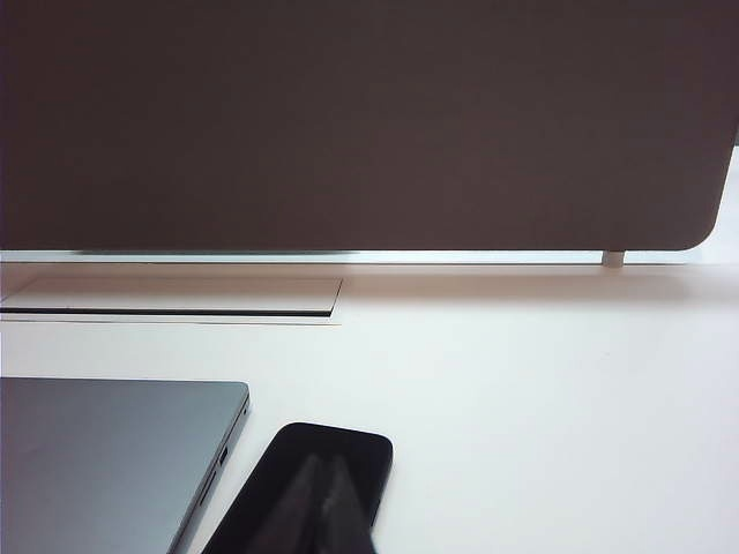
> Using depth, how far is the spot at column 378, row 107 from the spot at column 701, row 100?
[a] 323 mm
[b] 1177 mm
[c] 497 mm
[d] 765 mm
[a]
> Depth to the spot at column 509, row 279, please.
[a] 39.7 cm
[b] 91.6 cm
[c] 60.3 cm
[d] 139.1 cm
[c]
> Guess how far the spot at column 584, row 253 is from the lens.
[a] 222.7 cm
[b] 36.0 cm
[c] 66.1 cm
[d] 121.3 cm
[c]
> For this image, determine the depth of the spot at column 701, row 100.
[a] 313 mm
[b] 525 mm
[b]
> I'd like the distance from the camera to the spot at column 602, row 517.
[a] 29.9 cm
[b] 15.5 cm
[a]
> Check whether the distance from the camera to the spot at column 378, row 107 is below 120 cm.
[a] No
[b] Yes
[b]
